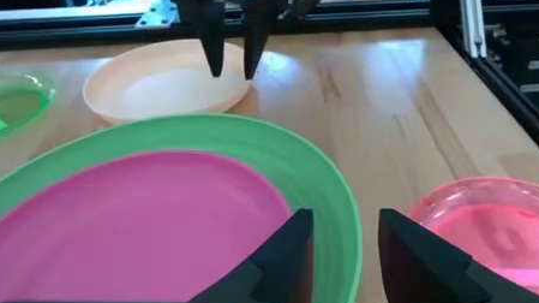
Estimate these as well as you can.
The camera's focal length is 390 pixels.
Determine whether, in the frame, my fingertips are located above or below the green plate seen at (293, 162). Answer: The fingertips appear below the green plate seen at (293, 162) in the frame.
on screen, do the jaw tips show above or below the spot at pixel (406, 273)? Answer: In the picture, the jaw tips are above the spot at pixel (406, 273).
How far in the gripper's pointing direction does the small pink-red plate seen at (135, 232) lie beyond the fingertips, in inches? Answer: Roughly 5.1 in ahead of the tips.
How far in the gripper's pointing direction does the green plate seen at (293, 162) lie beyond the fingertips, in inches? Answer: Roughly 6.3 in ahead of the tips.
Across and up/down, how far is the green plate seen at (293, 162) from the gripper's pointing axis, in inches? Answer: The sideways and vertical offset from the gripper's axis to the green plate seen at (293, 162) is 0.8 in left and 1.7 in down.
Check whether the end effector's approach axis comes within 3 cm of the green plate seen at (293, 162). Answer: nope
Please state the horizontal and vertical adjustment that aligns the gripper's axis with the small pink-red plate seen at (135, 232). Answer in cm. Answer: The gripper should go 12.7 cm left and 8.2 cm down.
